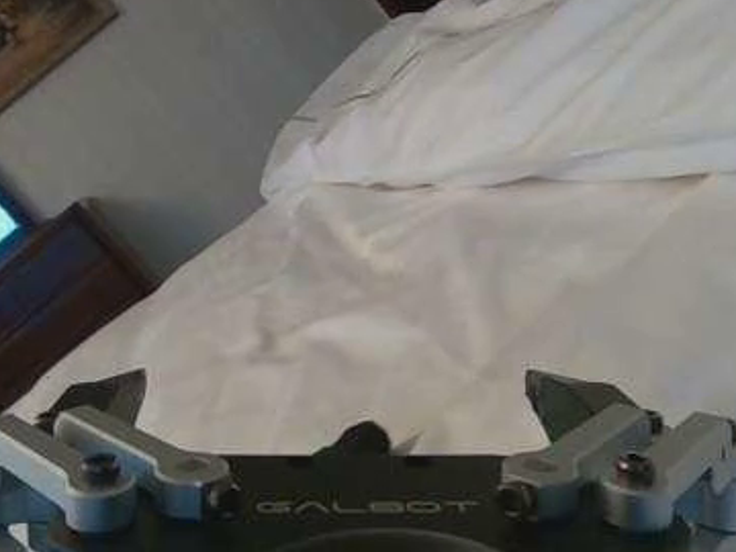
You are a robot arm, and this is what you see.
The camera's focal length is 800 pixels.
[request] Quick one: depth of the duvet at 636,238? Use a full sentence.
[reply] The range from the camera to the duvet at 636,238 is 42.9 centimeters.
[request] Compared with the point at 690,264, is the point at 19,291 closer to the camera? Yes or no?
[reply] No.
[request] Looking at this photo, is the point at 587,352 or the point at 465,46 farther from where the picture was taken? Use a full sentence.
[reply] Depth comparison of the point at 587,352 and the point at 465,46: the farther is the point at 465,46.
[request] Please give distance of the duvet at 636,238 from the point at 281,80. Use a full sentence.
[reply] The real-world distance between the duvet at 636,238 and the point at 281,80 is approximately 321.9 centimeters.
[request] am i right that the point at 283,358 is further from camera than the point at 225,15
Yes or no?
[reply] No.
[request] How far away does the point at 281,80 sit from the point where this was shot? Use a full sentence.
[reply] The point at 281,80 appears at a camera distance of 349.0 centimeters.
